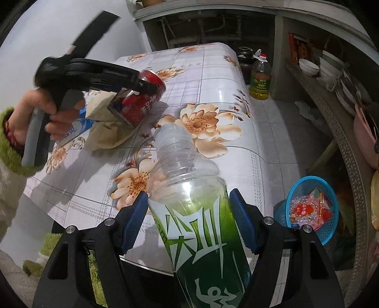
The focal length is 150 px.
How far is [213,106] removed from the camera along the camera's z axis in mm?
237

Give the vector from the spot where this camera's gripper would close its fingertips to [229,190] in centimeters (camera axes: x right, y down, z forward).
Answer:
(4.5, 0.1, 2.6)

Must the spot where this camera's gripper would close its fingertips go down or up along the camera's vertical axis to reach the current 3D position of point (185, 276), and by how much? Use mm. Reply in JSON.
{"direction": "down", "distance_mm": 40}

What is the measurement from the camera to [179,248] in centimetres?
8.0

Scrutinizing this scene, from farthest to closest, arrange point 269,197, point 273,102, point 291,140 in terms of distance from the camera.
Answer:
point 273,102 > point 291,140 > point 269,197

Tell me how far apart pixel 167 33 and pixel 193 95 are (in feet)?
4.826

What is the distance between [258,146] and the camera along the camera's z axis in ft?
0.666

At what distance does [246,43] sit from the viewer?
975mm

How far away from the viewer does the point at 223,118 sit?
0.716 feet

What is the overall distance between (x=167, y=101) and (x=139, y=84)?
3.87 inches

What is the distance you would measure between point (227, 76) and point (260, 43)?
4.178ft

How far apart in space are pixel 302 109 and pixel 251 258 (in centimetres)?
112.4

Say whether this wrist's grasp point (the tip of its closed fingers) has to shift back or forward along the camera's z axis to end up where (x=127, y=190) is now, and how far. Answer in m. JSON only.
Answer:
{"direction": "forward", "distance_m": 0.050}

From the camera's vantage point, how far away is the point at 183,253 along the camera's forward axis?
0.254ft

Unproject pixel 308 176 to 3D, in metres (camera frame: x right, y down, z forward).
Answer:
(0.422, 0.070, 0.375)

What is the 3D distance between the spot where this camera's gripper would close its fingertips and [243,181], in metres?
0.072

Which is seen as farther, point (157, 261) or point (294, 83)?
point (294, 83)

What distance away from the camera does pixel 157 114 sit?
0.257 meters

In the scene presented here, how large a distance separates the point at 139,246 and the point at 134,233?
3.20 inches

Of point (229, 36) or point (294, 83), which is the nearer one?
point (294, 83)

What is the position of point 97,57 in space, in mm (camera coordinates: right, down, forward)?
(-460, -506, 505)

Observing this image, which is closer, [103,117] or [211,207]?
[211,207]

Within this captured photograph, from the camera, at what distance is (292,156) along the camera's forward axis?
0.655m

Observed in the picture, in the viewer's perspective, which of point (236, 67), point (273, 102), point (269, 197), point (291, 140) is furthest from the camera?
point (273, 102)

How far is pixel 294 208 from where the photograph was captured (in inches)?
15.54

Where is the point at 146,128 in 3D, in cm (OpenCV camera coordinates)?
(-7.1, -4.7, 23.9)

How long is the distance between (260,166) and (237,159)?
40mm
